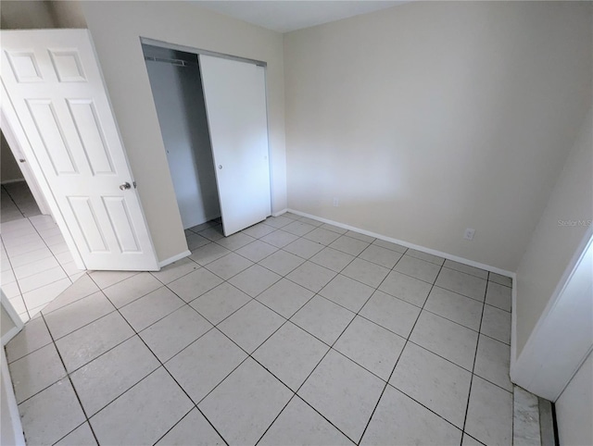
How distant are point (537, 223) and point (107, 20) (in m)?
3.79

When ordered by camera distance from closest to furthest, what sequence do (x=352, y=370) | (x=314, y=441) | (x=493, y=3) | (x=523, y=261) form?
(x=314, y=441)
(x=352, y=370)
(x=493, y=3)
(x=523, y=261)

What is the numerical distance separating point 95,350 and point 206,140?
2.62m

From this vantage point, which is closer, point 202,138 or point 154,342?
point 154,342

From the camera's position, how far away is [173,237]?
8.30 ft

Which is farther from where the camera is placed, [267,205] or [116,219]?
[267,205]

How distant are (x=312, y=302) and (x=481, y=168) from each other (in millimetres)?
1968

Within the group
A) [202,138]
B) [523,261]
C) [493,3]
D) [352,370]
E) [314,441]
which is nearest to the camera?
[314,441]

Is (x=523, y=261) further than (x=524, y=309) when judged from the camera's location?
Yes

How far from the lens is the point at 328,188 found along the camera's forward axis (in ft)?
10.8

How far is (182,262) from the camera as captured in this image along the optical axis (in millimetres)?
2578

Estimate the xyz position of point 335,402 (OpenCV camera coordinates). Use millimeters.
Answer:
(221, 1008, 1325)

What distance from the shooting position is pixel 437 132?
2.29m

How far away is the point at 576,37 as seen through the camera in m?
1.61

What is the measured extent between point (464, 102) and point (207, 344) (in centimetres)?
291

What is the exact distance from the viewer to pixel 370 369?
1.50 m

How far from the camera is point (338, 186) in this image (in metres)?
3.18

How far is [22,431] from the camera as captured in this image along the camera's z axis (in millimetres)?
1182

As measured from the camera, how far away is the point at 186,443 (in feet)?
3.78

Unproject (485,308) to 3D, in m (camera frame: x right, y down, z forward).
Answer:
(1.58, 0.71, 1.96)

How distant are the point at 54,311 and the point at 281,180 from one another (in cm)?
282

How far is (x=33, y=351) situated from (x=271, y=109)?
321 cm

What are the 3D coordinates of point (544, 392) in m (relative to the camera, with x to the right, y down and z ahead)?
(1.39, 0.96, 1.32)
